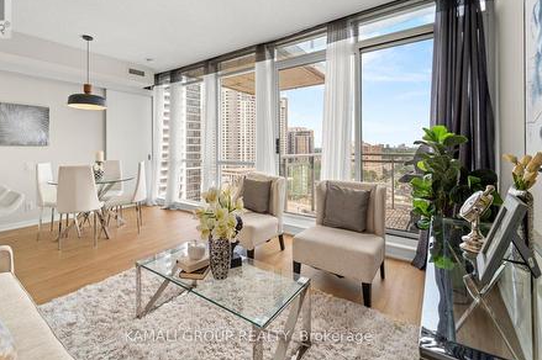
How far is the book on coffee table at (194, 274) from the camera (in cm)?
163.3
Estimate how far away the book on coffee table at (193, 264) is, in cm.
167.5
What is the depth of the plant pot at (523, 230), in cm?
113.4
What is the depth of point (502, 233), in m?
0.961
